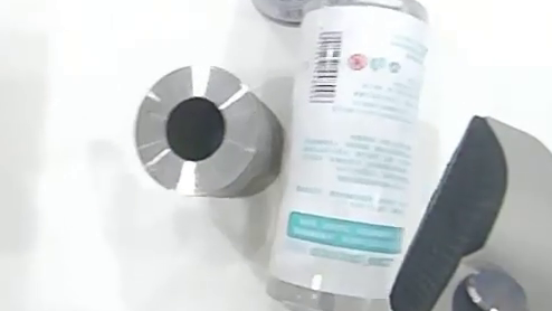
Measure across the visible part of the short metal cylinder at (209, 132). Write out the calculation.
True size ≈ 3.8 cm
Endpoints: (209, 66), (209, 196)
Size in pixels = 196 − 66 = 130 px
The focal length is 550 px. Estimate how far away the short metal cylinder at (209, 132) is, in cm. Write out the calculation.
Depth = focal length × true size ÷ size in pixels = 550 × 3.8 ÷ 130 = 16.1 cm
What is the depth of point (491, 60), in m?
0.184
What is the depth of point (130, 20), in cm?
22.7
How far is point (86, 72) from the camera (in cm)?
23.0
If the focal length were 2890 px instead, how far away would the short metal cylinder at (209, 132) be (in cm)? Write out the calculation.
Depth = focal length × true size ÷ size in pixels = 2890 × 3.8 ÷ 130 = 84.5 cm
